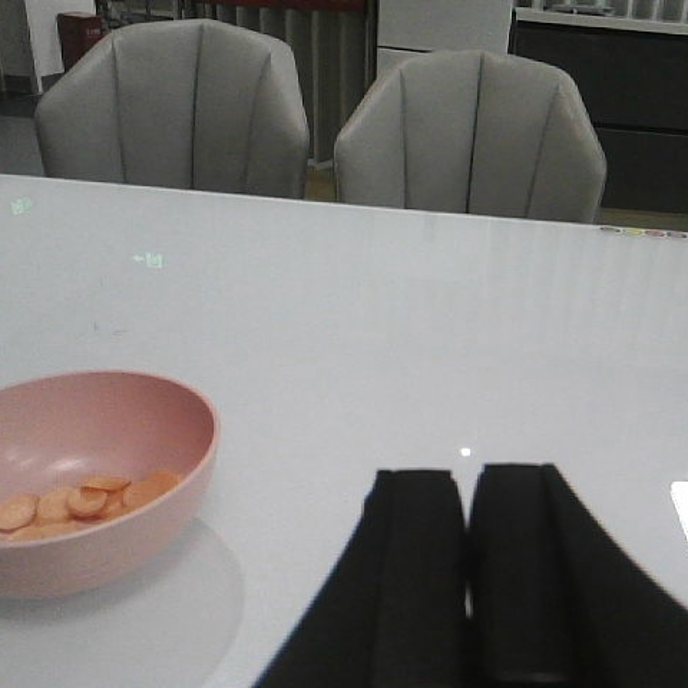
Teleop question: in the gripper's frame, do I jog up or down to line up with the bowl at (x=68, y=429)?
down
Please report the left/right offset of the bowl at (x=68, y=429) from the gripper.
left: 8 inches
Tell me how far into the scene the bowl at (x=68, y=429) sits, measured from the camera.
15 inches
